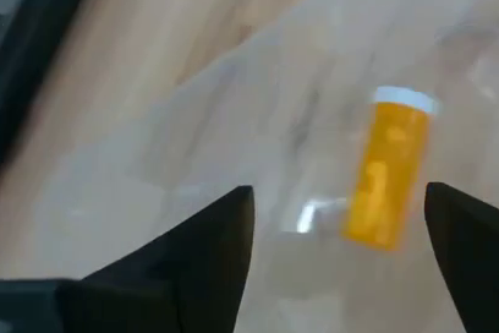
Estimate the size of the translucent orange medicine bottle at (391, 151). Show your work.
Physical size ~ 6.2 cm
Endpoints: (365, 243), (409, 90)
Size in pixels = sqrt((409 - 365)**2 + (243 - 90)**2) = 159 px
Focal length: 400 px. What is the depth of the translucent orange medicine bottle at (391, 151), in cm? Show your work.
Depth = focal length * physical size / size in pixels = 400 * 6.2 / 159 = 15.6 cm
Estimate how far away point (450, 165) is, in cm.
17.4
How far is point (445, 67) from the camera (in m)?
0.183
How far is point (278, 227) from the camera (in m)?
0.181
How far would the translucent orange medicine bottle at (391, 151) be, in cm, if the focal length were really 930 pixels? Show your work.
Depth = focal length * physical size / size in pixels = 930 * 6.2 / 159 = 36.3 cm
